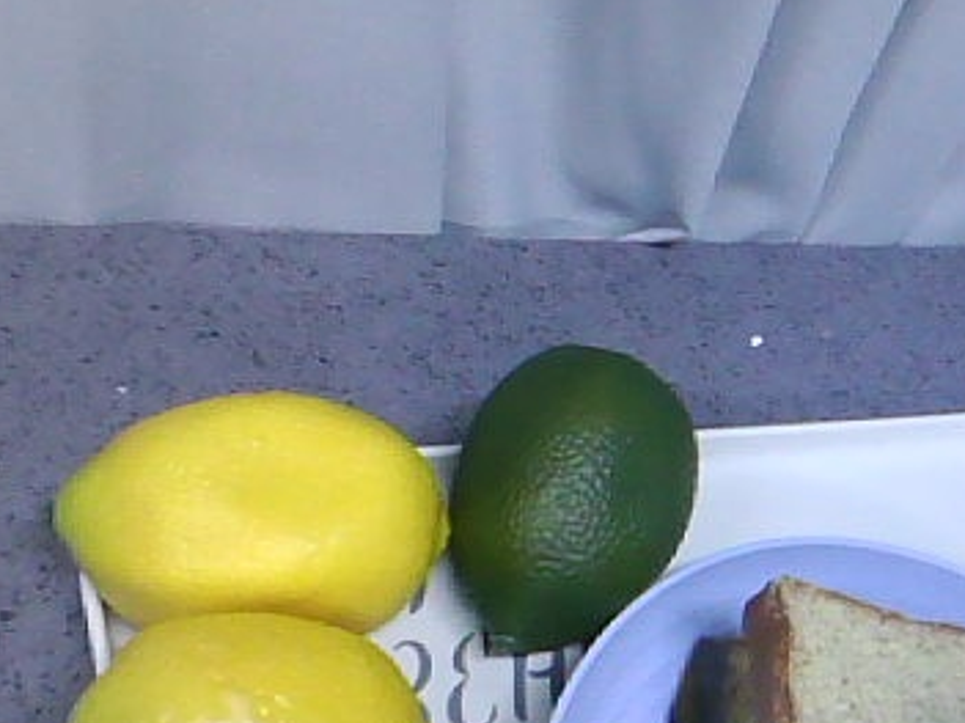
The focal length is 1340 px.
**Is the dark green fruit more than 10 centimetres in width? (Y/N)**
N

